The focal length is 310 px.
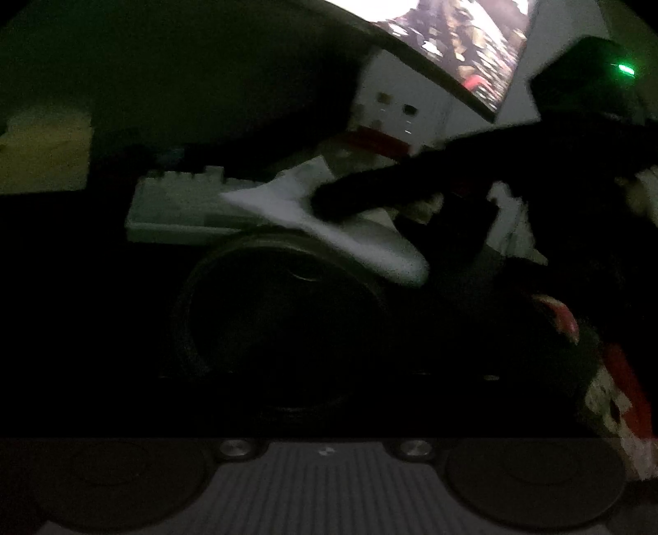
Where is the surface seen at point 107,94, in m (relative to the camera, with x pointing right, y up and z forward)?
(-0.355, 0.309, 0.337)

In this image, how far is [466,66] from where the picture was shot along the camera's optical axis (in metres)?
0.319

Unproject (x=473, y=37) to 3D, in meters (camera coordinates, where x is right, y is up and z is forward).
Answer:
(0.207, 0.344, 0.289)

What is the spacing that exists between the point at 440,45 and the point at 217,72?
1.170 ft

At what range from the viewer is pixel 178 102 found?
0.410m

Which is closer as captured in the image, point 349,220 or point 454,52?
point 349,220

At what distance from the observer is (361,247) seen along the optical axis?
12.6 centimetres

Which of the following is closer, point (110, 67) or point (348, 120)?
point (110, 67)

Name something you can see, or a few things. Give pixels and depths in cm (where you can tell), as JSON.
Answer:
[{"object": "container", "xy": [283, 312]}, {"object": "white cloth", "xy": [374, 251], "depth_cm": 12.6}, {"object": "lit monitor", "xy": [464, 45], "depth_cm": 29.5}, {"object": "pale keyboard", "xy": [181, 201], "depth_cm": 28.2}]

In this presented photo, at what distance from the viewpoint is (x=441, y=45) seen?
28.6cm

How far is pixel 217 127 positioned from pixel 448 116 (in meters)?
0.565

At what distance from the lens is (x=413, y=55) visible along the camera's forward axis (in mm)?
287

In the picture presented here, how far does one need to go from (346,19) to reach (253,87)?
278 mm

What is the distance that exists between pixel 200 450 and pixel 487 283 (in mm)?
496

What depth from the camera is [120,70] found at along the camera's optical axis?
324 millimetres

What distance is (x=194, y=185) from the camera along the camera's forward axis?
0.316 metres

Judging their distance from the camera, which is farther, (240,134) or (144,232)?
(240,134)

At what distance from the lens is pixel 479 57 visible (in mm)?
315
